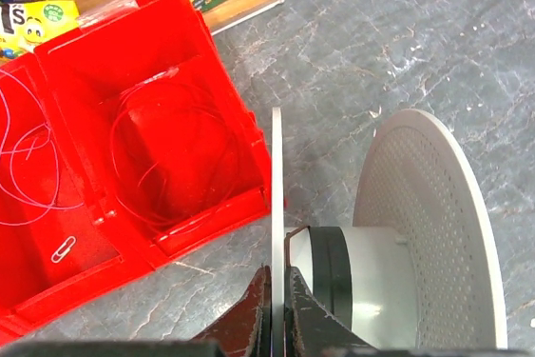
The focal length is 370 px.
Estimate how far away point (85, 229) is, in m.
0.33
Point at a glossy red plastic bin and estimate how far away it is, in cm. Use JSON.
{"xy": [162, 162], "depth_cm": 33.5}
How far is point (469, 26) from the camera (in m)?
0.34
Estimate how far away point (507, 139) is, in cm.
32.8
